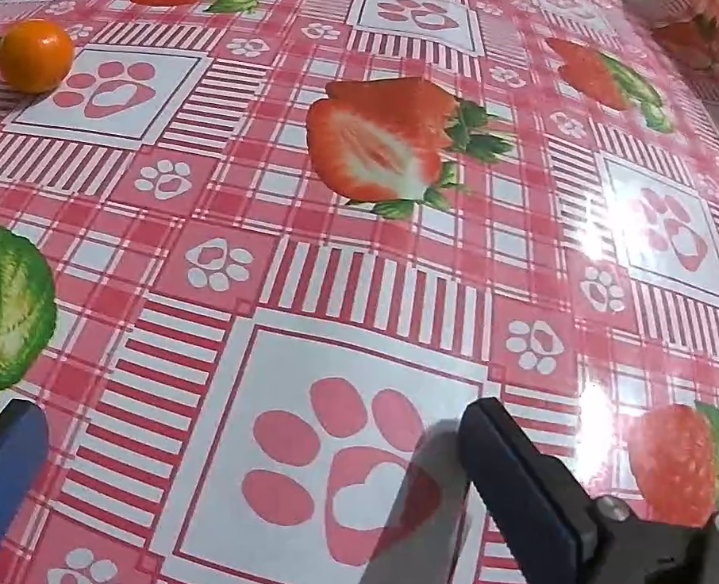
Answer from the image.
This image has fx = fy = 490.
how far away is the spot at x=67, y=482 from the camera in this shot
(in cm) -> I'd estimate 9.4 centimetres.
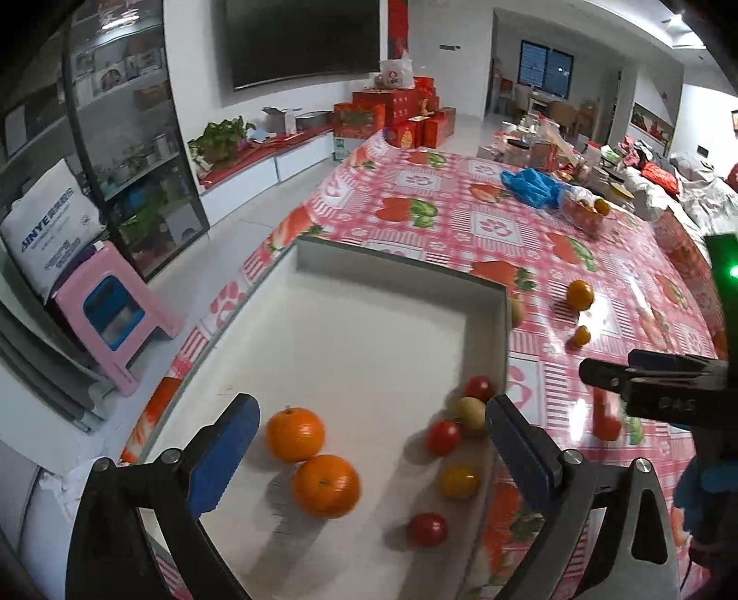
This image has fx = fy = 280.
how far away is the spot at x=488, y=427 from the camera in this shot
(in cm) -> I'd estimate 10.5 centimetres.
